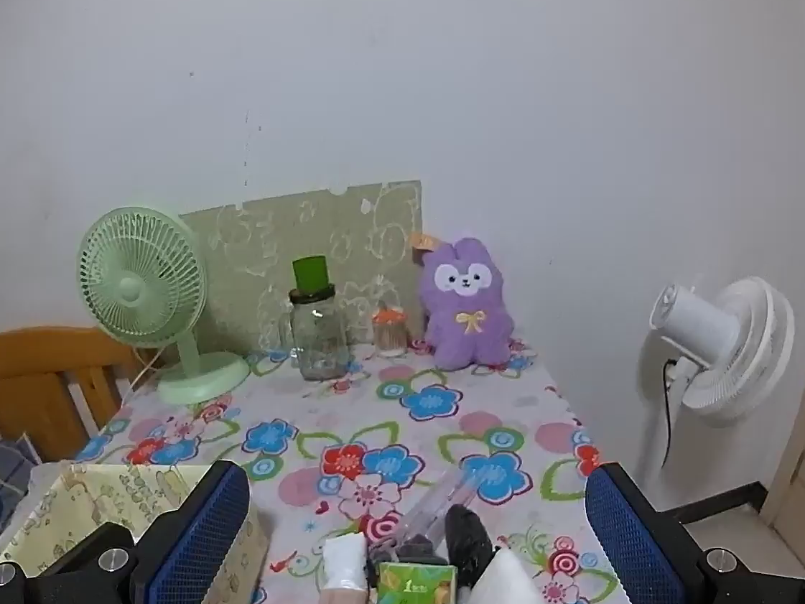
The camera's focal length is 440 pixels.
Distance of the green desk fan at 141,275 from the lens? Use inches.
about 20 in
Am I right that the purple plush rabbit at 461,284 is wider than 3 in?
yes
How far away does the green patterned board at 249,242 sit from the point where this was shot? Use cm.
about 74 cm
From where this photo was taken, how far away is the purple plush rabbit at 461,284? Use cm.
about 69 cm
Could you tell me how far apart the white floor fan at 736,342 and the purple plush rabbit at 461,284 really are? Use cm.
about 50 cm
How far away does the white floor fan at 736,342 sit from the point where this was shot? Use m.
about 0.63 m
